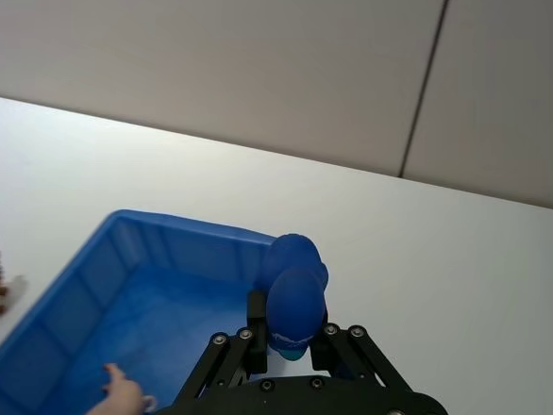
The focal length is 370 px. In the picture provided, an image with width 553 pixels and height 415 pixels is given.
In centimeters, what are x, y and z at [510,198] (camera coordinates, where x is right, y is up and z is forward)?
(29.7, 1.1, 47.1)

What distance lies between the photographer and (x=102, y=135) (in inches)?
23.08

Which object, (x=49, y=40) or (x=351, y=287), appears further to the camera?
(x=49, y=40)

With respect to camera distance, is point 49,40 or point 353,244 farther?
point 49,40

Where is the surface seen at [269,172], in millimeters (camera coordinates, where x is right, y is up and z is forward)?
(-10, 49, 513)

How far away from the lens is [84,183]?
0.499 metres

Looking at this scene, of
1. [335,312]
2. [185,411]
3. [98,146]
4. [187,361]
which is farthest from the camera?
[98,146]

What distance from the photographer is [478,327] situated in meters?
0.341

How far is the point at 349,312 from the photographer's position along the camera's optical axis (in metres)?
0.355

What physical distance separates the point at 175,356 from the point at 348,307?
16.5 cm

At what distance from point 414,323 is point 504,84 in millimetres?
266

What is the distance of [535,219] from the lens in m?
0.437

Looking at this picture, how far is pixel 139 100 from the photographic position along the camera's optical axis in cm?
59.2

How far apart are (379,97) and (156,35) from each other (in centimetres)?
31.3

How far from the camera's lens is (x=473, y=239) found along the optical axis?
1.372 ft

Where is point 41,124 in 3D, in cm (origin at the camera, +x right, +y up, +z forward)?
(-39.3, 14.0, 61.1)

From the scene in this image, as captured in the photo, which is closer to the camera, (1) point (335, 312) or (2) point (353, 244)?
(1) point (335, 312)

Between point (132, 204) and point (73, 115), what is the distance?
0.923 feet

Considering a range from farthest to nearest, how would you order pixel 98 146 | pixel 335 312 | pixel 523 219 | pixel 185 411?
pixel 98 146, pixel 523 219, pixel 335 312, pixel 185 411

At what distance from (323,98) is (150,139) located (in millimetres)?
278

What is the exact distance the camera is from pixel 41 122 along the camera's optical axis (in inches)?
24.28

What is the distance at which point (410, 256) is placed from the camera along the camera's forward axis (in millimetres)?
403

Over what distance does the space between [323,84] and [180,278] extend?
0.288 m
